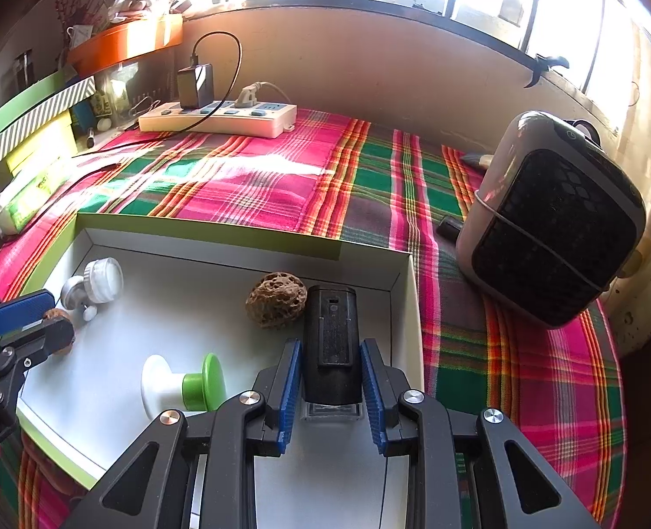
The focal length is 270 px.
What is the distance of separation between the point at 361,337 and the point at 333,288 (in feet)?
0.11

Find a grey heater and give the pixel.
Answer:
(551,240)

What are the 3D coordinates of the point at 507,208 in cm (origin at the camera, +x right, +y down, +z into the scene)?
(10.2, -3.3, 12.4)

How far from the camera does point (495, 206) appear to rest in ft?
0.42

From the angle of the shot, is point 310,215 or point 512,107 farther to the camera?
point 512,107

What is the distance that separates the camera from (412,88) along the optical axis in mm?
357

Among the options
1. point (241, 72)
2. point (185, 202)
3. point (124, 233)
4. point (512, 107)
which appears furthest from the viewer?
point (241, 72)

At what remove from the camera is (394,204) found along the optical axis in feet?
0.74

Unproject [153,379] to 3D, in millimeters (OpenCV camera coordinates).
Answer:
(-75, 49, 90)

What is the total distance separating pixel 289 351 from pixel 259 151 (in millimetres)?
231

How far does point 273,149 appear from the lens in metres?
0.27

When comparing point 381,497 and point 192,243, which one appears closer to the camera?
point 381,497

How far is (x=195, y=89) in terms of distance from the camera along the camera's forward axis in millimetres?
279

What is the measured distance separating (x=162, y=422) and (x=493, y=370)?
0.559 feet

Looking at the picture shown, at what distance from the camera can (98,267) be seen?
0.12m

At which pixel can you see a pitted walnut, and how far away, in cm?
[277,305], 11.9 cm

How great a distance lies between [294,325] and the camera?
13.8cm

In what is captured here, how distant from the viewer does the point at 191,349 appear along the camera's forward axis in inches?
4.80

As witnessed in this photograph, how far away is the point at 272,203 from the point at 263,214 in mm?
15
